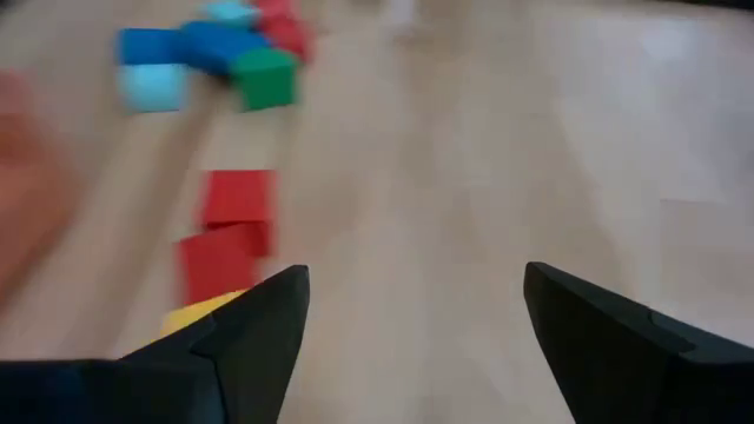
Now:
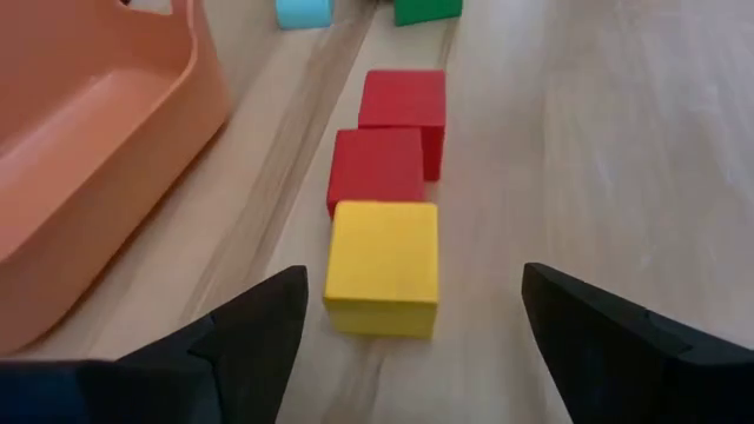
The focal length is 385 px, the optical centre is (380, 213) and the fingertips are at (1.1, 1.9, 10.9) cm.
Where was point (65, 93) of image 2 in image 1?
out of view
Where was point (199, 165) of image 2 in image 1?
[36, 269]
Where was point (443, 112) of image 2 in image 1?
[273, 206]
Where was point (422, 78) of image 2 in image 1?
[255, 177]
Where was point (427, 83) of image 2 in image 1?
[259, 182]
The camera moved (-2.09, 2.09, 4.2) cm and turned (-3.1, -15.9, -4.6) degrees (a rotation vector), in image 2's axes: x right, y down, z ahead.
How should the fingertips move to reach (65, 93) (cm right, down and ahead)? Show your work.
In image 1: out of view, so can't triangulate
Depth ≈ 18.5 cm
Right of the camera ≈ -15.4 cm
Down from the camera ≈ -5.8 cm
Offset = (right, down, depth) - fingertips = (-15.4, -5.8, 18.5) - (1.1, 1.9, 10.9) = (-16.5, -7.7, 7.6) cm
Between the fingers? no
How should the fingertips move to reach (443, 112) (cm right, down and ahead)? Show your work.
In image 1: (273, 206)
Lens distortion: small
Corrected for the turn = (273, 206) rotated by (3.1, 15.9, 4.6) degrees = (384, 182)
Disparity in y = 182 - 112 = 70 px
Pixels from centre = 182 - 213 = -31 px
Depth = (focal length × move down - pixels from centre × move ahead) / disparity = (385 × 2.09 - (-31) × 4.2) / 70 = (804.65 - (-130.2)) / 70 = 934.85 / 70 = 13.4 cm
Right of the camera = (x - centre x) × depth / focal length = (443 - 380) × 13.4 / 385 = 2.2 cm
Down from the camera = (y - centre y) × depth / focal length = (112 - 213) × 13.4 / 385 = -3.5 cm
Offset = (right, down, depth) - fingertips = (2.2, -3.5, 13.4) - (1.1, 1.9, 10.9) = (1.1, -5.4, 2.5) cm
Between the fingers? no
